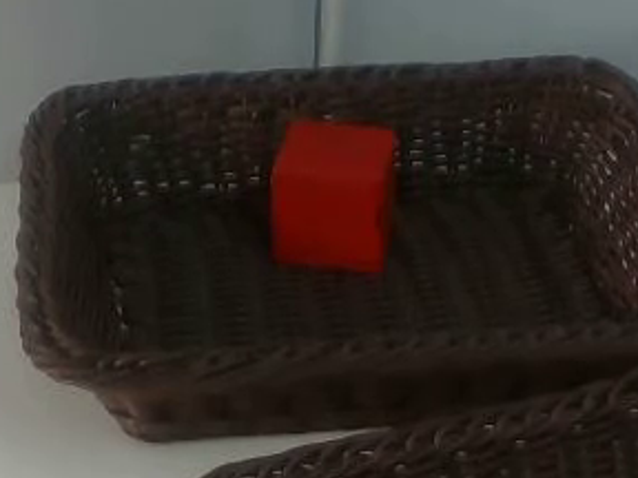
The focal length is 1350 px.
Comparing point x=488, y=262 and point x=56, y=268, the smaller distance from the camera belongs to point x=56, y=268.
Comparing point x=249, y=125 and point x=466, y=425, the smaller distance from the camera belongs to point x=466, y=425.
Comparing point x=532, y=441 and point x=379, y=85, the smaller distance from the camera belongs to point x=532, y=441.
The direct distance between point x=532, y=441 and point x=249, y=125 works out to 22.3 cm.
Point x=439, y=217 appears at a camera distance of 65.5 cm.
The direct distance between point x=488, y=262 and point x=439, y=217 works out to 3.8 cm.
